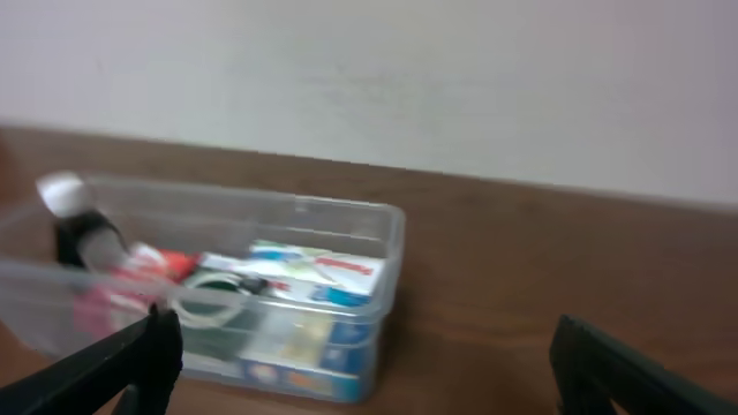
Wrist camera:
Input: Could you estimate how far the container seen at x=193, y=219 is from the camera? In meters, please.
Output: 0.37
Input: How far are the pincers' tips from the bottle? In meters, please.
Output: 0.33
Input: please estimate depth for the round white cap
In meters, please.
Output: 0.31
Input: Lateral offset, tool tip to the round white cap? In meters, please. Use signs: + is right.
Output: -0.25
Input: What's the lateral misalignment of the container relative to the jaws? In meters, please. Positive means right.
Output: -0.17
